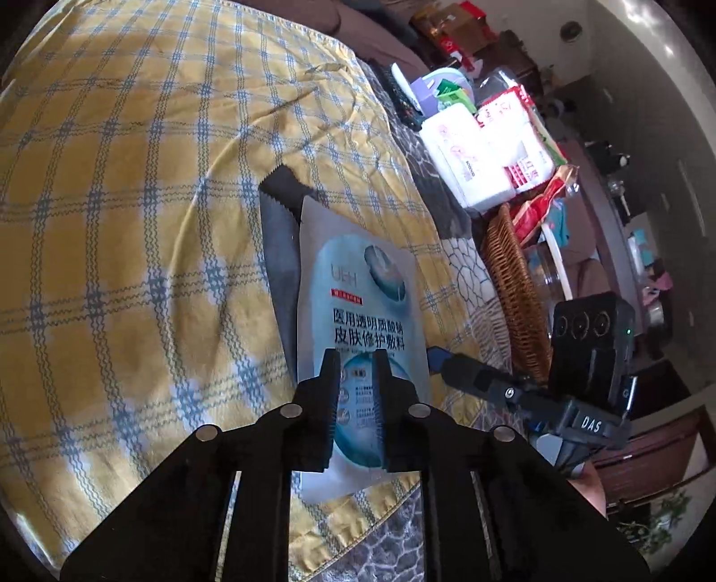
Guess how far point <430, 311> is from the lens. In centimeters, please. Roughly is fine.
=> 23
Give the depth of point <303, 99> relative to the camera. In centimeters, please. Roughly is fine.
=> 20
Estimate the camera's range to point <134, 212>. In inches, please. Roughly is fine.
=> 4
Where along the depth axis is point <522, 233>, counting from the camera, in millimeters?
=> 386
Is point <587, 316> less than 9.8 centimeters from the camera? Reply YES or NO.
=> NO
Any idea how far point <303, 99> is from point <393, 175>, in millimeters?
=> 117
